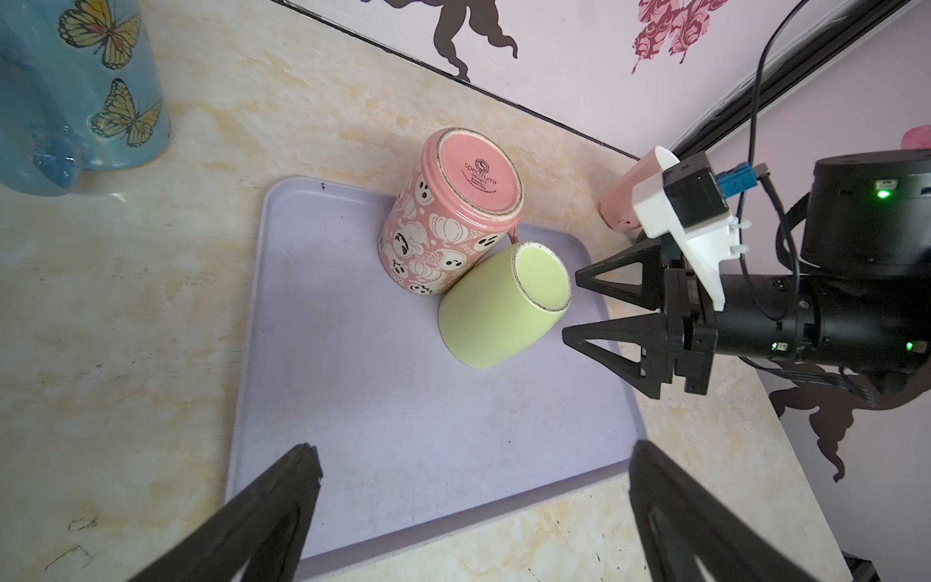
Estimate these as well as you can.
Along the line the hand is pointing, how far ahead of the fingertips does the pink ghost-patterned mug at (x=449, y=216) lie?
Around 14.6 cm.
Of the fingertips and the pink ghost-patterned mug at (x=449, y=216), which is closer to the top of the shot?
The pink ghost-patterned mug at (x=449, y=216).
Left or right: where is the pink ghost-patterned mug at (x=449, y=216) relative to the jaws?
Left.
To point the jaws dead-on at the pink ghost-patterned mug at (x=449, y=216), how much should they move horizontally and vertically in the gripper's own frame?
Left by 1.3 cm, up by 2.6 cm.
